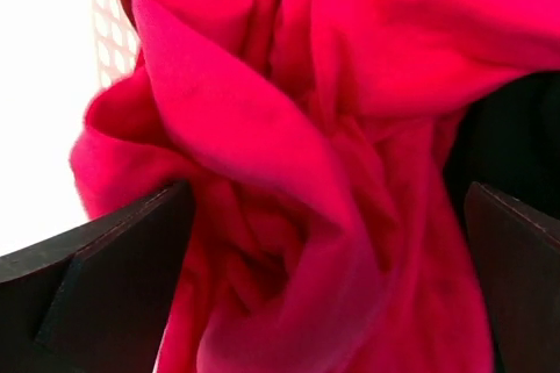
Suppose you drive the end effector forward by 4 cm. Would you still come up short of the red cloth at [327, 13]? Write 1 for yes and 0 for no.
0
